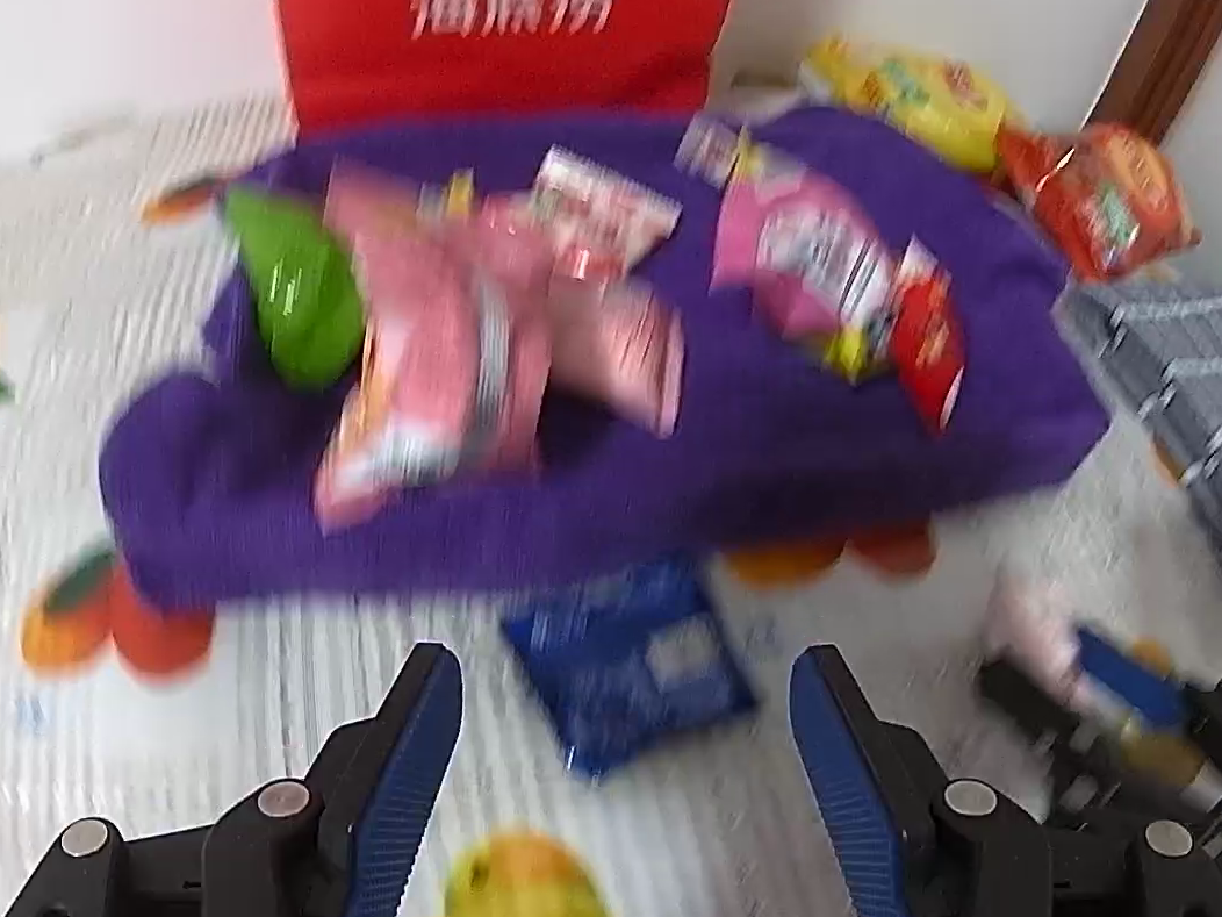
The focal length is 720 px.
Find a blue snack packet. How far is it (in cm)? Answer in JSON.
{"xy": [627, 658], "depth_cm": 19.3}
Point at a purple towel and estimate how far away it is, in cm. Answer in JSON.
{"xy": [789, 453], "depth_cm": 21.2}
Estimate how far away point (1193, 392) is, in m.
0.275
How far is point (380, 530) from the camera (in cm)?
18.2
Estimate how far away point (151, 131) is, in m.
0.344
